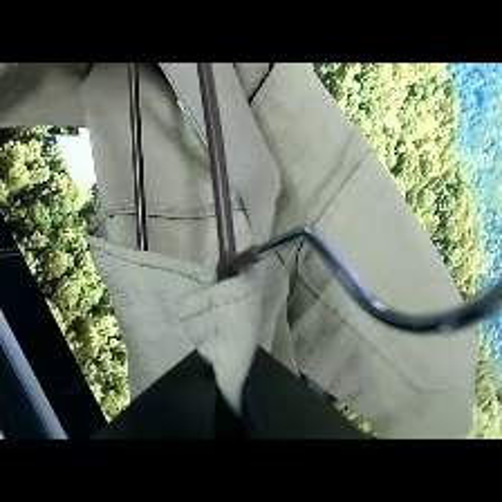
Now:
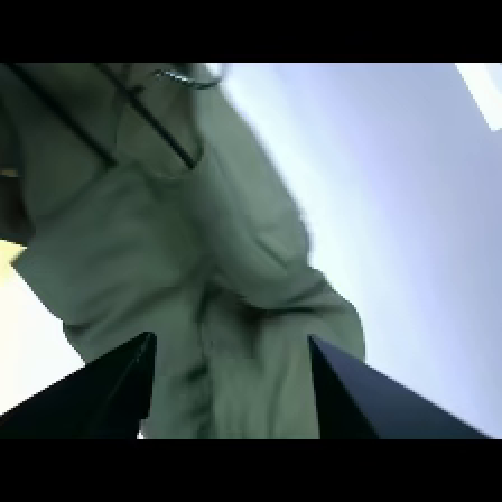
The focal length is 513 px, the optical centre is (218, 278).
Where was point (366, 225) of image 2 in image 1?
out of view
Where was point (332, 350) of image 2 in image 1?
on the gripper
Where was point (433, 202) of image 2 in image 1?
out of view
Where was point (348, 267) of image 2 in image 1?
out of view
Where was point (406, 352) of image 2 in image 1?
out of view
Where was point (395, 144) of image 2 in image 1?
out of view
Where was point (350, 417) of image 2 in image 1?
on the gripper
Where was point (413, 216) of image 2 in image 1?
out of view
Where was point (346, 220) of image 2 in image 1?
out of view
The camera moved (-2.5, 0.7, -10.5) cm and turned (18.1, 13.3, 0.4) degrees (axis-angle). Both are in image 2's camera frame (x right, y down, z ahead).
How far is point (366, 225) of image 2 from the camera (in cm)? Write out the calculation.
Same point in image 1: out of view, so can't triangulate
Estimated depth ≈ 55.1 cm
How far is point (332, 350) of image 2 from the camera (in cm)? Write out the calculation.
Same point in image 1: it moves with the camera, so can't triangulate
Estimated depth ≈ 14.9 cm
